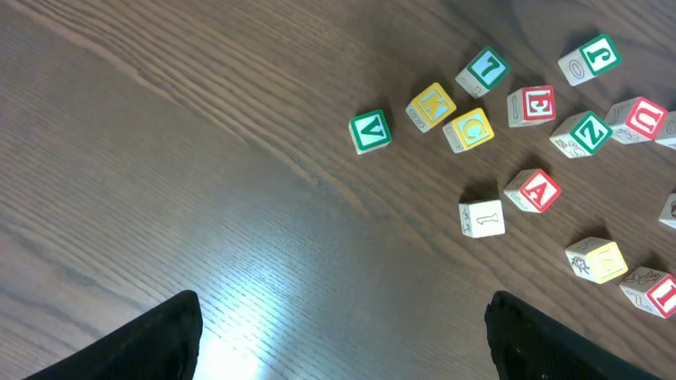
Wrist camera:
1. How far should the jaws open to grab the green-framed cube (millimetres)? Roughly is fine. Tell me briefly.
Around 33 mm across.
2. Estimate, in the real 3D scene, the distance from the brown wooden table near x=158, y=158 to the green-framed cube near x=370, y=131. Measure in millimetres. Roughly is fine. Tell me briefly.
That's roughly 205 mm.
